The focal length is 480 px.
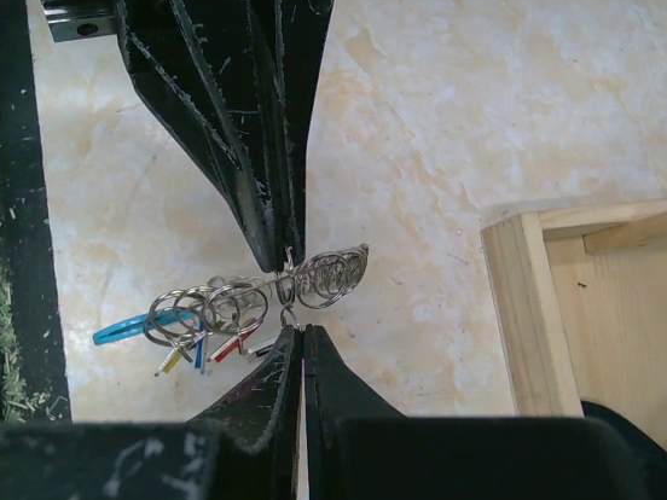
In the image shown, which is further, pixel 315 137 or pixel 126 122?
pixel 315 137

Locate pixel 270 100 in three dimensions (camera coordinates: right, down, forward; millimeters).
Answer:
(-17, -39, 124)

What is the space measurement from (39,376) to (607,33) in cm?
56.6

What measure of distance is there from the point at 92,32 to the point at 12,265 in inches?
8.69

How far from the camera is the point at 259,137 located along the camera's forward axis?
0.412ft

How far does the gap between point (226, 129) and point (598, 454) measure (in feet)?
0.363

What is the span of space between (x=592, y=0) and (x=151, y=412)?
537 mm

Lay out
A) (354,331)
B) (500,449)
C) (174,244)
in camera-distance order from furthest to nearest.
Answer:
(354,331) > (174,244) > (500,449)

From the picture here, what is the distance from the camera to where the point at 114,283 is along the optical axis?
301 millimetres

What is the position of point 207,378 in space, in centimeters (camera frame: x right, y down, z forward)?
(-8.3, 8.4, 30.4)

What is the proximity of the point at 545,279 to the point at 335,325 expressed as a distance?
0.149 metres

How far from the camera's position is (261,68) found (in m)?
0.120

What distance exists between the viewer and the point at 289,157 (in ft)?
0.434

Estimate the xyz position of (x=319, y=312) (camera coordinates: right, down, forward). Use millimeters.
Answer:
(-10, 44, 334)

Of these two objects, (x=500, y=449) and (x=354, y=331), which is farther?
(x=354, y=331)

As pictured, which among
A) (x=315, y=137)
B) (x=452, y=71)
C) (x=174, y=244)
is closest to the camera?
(x=174, y=244)

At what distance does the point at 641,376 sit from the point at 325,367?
395 millimetres

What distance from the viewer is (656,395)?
393 mm

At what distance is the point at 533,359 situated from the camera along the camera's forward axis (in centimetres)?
33.6

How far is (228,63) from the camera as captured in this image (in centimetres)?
11.2

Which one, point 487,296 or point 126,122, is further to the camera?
point 487,296

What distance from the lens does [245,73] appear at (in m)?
0.115

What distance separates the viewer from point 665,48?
48.8 centimetres
